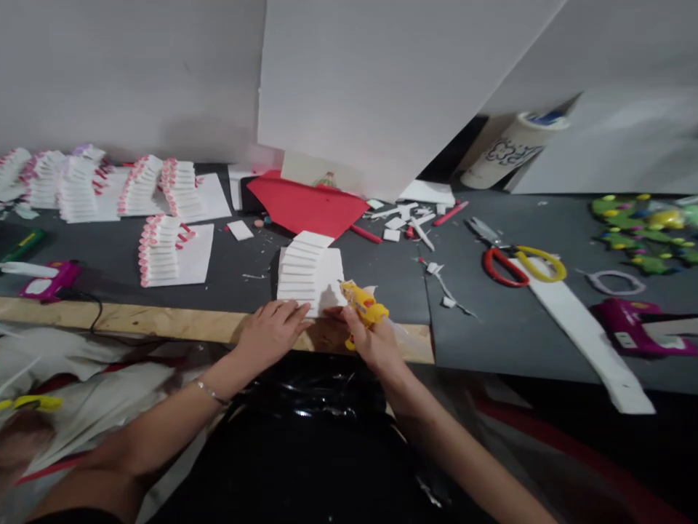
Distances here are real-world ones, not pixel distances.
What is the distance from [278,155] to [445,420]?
75.8cm

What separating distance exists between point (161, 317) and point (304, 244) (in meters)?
0.315

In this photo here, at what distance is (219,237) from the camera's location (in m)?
0.442

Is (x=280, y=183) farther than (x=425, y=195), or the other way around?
(x=425, y=195)

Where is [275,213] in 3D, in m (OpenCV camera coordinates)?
(-0.161, -0.142, 0.483)

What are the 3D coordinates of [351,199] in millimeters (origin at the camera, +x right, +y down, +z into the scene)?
(1, -195, 571)

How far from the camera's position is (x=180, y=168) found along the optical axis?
1.427 feet

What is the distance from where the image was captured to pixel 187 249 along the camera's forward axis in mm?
403

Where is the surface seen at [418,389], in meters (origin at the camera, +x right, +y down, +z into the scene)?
(0.079, 0.205, 0.309)

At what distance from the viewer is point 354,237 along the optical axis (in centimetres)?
51.7

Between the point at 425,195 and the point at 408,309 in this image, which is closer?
the point at 408,309

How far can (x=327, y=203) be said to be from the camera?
1.767 ft

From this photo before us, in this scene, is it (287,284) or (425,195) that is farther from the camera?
(425,195)

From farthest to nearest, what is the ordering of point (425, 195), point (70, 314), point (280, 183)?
point (425, 195)
point (280, 183)
point (70, 314)

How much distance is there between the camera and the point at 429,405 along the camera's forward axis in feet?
1.000

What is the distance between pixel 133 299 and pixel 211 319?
16.5cm

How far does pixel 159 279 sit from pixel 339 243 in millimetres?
376

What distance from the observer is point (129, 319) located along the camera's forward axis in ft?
1.028

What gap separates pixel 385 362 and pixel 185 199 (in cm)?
56.6

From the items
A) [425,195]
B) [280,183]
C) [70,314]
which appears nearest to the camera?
[70,314]

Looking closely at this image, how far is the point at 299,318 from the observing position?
0.347m

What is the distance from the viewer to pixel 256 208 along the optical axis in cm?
50.9

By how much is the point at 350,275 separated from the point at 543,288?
33.8 cm
